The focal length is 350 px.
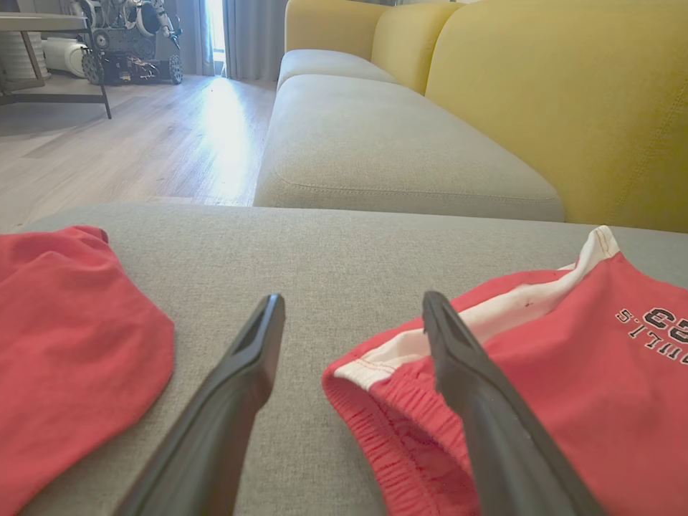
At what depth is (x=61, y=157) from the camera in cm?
140.6

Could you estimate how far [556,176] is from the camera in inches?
28.08

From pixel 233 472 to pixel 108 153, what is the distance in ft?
5.884

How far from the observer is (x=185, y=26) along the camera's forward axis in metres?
3.098

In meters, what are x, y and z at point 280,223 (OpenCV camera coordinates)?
(-0.065, -0.035, 0.366)

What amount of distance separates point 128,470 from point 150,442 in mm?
14

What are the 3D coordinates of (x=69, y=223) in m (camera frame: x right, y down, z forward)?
(-0.265, -0.033, 0.337)

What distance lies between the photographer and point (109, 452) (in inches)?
6.20

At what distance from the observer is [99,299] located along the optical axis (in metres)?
0.179

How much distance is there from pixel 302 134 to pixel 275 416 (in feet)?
2.055

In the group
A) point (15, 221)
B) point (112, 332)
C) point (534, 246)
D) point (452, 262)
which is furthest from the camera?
point (15, 221)

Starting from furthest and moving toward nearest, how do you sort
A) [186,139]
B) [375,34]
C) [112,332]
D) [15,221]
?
[375,34] > [186,139] > [15,221] > [112,332]

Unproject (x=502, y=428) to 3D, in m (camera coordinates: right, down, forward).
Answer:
(0.029, 0.031, 0.061)

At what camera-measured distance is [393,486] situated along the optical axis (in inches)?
5.26

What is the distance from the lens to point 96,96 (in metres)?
1.862

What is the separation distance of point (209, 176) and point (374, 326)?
1340 millimetres

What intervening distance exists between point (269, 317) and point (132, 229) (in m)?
0.298

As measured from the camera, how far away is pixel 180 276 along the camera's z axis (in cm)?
27.0

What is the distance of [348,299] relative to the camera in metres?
0.258

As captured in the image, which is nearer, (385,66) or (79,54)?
(385,66)

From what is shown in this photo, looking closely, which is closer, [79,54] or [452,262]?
[452,262]

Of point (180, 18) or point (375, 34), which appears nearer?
point (375, 34)

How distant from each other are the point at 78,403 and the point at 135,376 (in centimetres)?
2.7
